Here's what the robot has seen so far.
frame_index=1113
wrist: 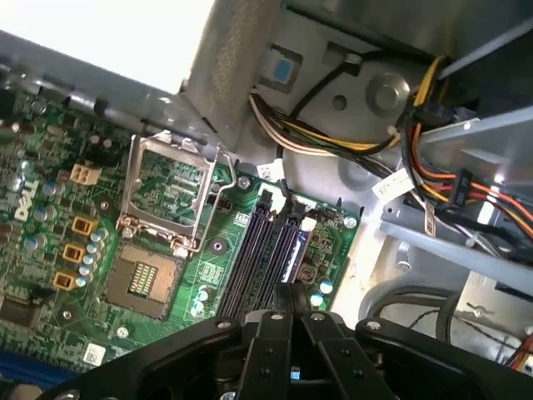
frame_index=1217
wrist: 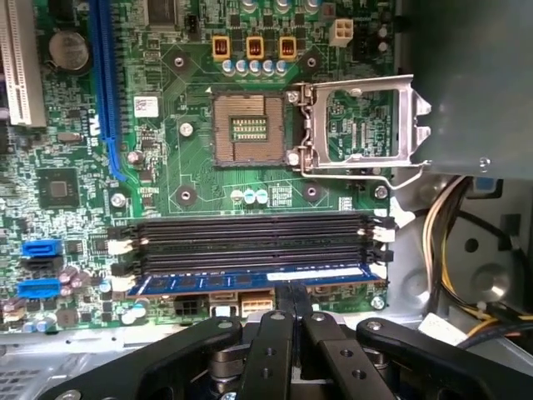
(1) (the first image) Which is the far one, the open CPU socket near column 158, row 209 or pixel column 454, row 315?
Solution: The open CPU socket near column 158, row 209
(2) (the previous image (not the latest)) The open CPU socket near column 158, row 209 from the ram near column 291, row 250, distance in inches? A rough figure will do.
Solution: 3 inches
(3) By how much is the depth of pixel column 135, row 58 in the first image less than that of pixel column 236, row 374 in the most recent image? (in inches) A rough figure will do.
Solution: 2 inches
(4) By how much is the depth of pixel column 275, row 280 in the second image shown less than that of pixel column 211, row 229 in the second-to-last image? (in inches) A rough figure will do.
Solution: 1 inch
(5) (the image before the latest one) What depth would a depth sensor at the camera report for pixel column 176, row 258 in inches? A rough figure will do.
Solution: 8 inches
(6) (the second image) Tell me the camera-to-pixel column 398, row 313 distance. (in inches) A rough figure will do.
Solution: 9 inches
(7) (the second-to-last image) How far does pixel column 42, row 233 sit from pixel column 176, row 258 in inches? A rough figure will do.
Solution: 3 inches
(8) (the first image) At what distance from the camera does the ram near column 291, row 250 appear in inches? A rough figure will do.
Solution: 8 inches
